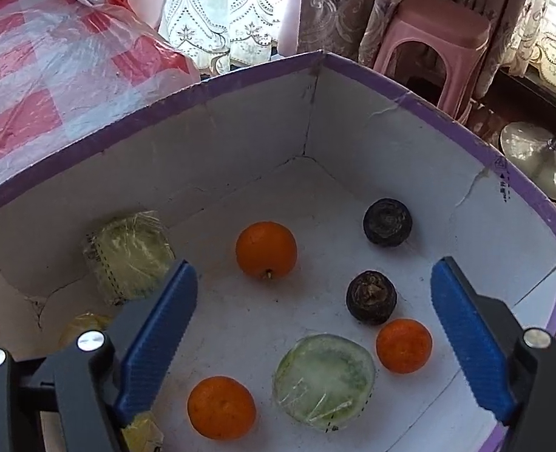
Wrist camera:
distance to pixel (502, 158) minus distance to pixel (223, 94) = -1.5 inches.
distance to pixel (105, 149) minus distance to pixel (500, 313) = 5.2 inches.
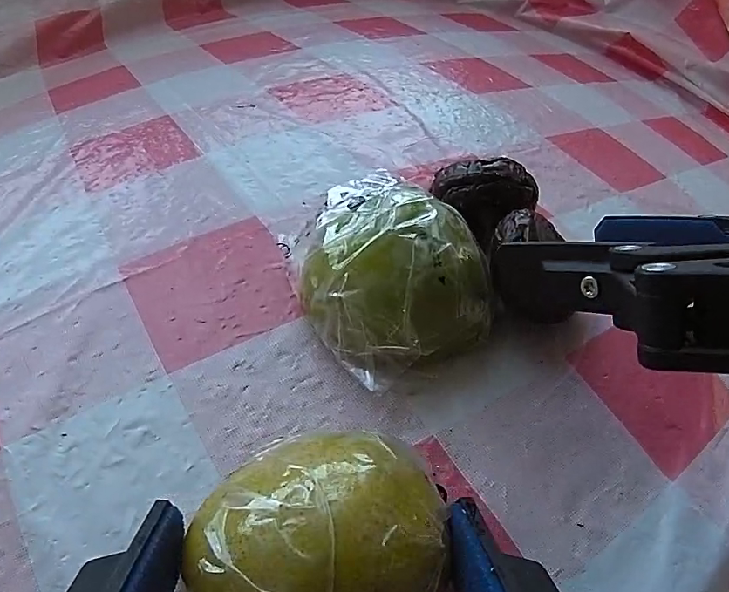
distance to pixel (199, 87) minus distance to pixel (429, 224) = 5.7 inches.
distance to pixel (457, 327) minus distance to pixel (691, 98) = -9.5 inches.
